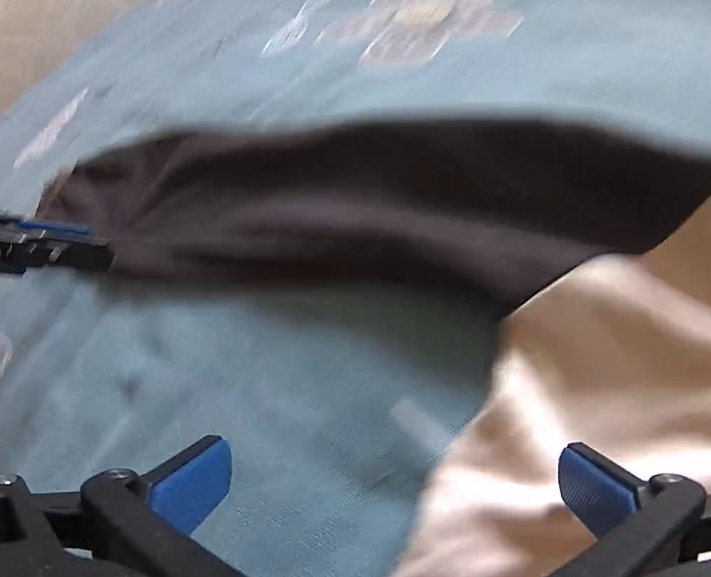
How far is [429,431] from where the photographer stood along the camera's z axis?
0.183 metres

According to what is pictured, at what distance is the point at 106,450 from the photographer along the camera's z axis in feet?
0.762

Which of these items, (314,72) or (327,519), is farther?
(314,72)

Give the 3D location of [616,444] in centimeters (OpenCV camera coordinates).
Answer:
(8.4, 5.0, 15.2)

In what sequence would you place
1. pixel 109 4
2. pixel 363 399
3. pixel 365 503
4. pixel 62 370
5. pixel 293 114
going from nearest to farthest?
pixel 365 503, pixel 363 399, pixel 62 370, pixel 293 114, pixel 109 4

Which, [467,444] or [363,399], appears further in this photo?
[363,399]

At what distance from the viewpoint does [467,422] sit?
7.06 inches

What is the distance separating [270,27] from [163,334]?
1.225ft

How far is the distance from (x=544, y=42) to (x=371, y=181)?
0.182 metres

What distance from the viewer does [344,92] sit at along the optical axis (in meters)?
0.361

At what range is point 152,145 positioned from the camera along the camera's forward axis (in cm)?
38.0

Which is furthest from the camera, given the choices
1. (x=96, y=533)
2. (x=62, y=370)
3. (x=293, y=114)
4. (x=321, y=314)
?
(x=293, y=114)

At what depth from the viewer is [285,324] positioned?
0.773ft

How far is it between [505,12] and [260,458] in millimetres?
371

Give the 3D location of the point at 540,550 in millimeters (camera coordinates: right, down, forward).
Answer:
(55, 79, 140)

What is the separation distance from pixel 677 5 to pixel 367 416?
1.290 ft

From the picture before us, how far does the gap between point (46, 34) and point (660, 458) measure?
158.2cm

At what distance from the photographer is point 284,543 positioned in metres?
0.176

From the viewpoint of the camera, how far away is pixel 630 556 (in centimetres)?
6.2

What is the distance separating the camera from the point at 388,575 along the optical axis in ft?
0.515

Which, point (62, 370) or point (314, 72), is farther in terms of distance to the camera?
point (314, 72)

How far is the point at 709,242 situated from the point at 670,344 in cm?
5.2

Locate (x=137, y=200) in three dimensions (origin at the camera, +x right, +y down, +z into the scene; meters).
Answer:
(-0.154, -0.063, 0.352)
